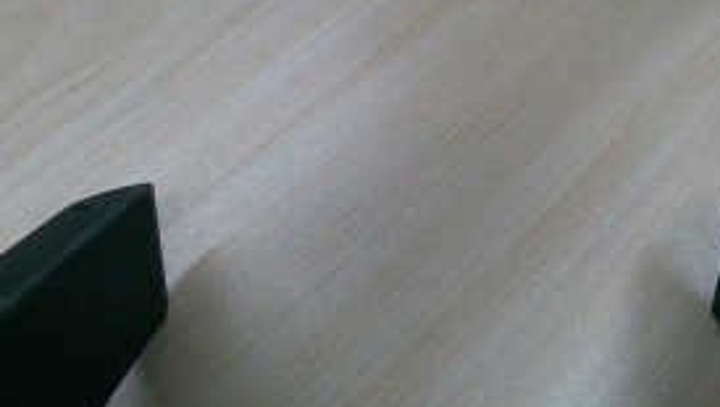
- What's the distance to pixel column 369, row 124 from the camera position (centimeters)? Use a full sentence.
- Pixel column 369, row 124 lies at roughly 11.2 cm from the camera.
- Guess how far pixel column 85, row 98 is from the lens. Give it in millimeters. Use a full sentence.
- From the lens, pixel column 85, row 98 is about 118 mm away.
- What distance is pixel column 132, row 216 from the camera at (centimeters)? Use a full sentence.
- Pixel column 132, row 216 lies at roughly 7.7 cm from the camera.
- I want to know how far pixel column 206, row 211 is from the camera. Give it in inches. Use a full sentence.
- From where the picture was taken, pixel column 206, row 211 is about 4.2 in away.
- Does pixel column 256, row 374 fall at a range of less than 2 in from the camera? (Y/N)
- N.
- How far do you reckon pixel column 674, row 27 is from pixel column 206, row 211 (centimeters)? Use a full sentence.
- The vector from pixel column 674, row 27 to pixel column 206, row 211 has a length of 10.5 cm.
